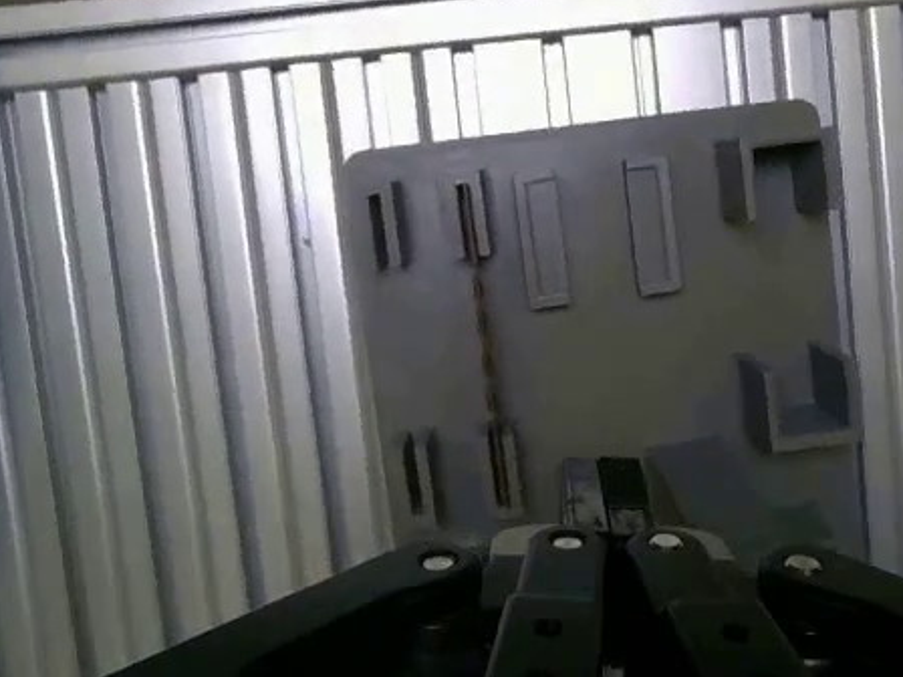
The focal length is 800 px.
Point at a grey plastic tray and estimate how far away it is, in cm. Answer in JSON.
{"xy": [654, 250], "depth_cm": 33.8}
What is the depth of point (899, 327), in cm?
35.6
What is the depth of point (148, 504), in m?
0.35
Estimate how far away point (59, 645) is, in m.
0.35
